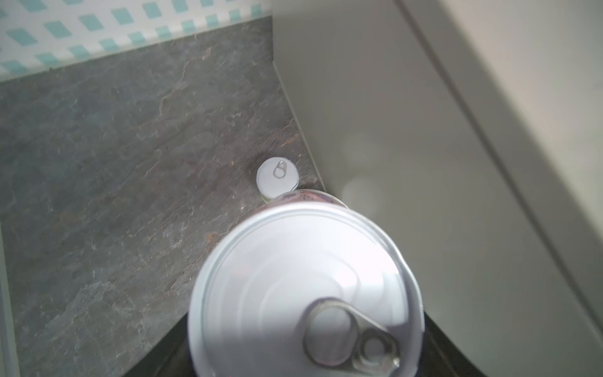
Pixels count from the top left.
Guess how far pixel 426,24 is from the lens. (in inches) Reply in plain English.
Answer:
From the lens, pixel 426,24 is about 4.9in away.
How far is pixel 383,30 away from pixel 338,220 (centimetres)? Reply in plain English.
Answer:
Between pixel 383,30 and pixel 338,220, the distance is 15.5cm.
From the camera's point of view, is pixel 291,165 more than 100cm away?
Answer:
No.
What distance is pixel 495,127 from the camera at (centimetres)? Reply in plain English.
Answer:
The z-distance from the camera to pixel 495,127 is 10.8cm.
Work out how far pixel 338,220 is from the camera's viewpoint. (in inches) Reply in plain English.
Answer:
Pixel 338,220 has a depth from the camera of 2.7in.
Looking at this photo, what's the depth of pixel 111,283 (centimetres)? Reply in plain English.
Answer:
Pixel 111,283 is at a depth of 35.3cm.
